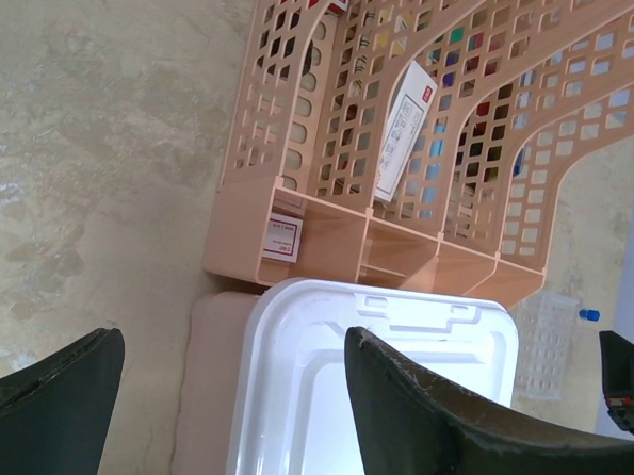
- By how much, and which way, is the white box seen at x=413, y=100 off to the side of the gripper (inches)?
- 5.5 inches right to line up with the white box seen at x=413, y=100.
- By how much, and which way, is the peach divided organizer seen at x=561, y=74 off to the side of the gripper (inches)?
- 10.6 inches right to line up with the peach divided organizer seen at x=561, y=74.
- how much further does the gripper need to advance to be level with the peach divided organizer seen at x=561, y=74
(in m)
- Approximately 0.299 meters.
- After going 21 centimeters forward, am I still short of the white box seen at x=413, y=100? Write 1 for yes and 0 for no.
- 1
